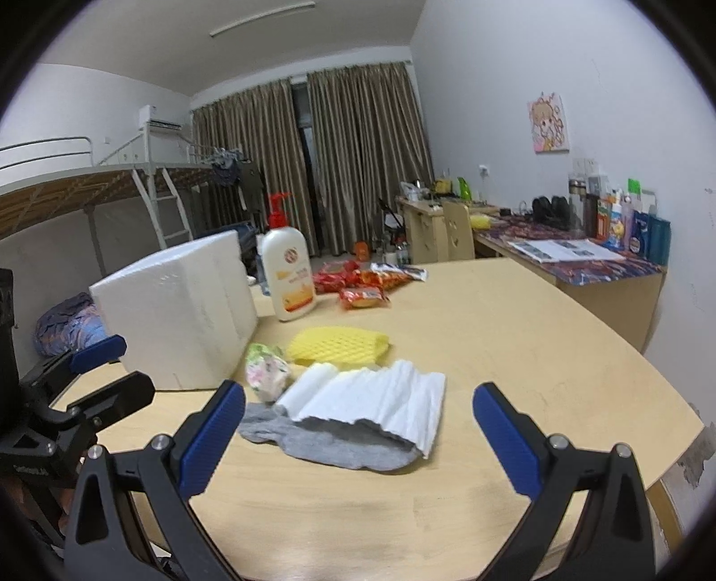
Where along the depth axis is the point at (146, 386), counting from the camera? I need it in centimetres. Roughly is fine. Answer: 10 centimetres.
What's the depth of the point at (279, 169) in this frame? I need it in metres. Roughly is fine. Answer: 3.38 metres.
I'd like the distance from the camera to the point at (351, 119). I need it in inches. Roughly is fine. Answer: 121 inches.
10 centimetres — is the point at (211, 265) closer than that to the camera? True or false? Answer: False.
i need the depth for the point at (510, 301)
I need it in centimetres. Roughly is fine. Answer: 40 centimetres.
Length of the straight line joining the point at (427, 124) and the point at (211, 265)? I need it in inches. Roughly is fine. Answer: 147 inches.
